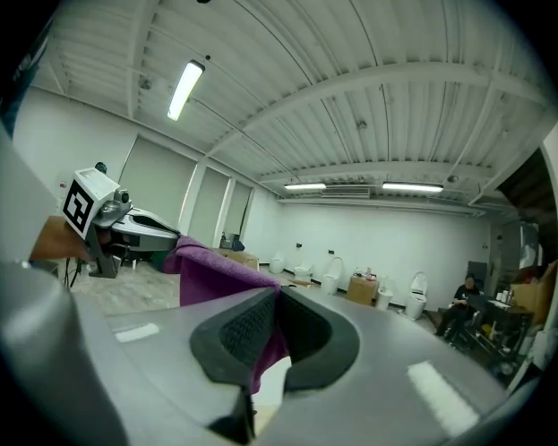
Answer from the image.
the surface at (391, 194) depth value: 3.29 m.
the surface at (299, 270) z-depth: 3.87 m.
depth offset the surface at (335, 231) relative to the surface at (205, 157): 1.01 m.
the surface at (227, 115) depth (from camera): 1.86 m.
